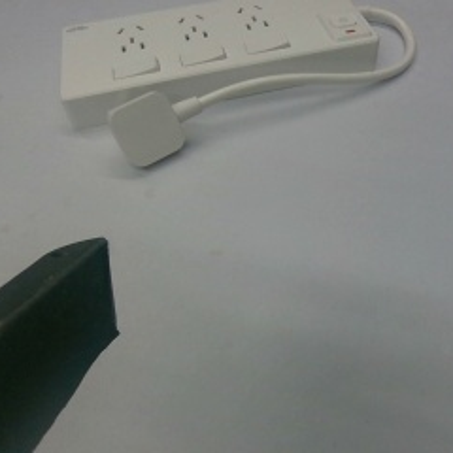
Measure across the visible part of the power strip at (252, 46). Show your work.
Physical span ≈ 20.9 cm
Opposite edges: (62, 79), (371, 27)
Span in pixels = √((371 − 62)² + (79 − 27)²) = 313 px
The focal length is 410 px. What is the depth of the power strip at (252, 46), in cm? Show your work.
Distance from the camera = focal length × physical span / span in pixels = 410 × 20.9 / 313 = 27.4 cm
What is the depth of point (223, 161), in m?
0.250
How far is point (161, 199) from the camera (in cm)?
23.4
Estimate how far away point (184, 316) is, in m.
0.193
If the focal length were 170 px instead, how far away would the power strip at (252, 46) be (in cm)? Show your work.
Distance from the camera = focal length × physical span / span in pixels = 170 × 20.9 / 313 = 11.4 cm
